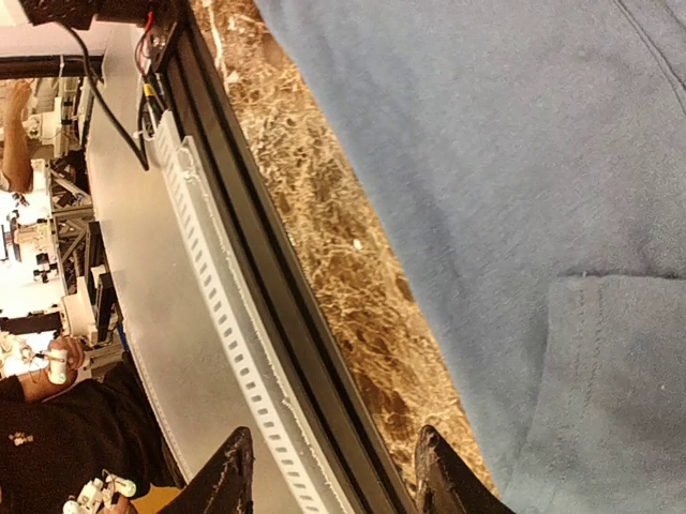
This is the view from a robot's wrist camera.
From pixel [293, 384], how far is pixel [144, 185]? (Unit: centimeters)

27.9 centimetres

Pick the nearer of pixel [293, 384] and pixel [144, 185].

pixel [293, 384]

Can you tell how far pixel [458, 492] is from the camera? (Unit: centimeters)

6.0 centimetres

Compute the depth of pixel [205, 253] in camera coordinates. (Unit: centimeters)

27.0 centimetres

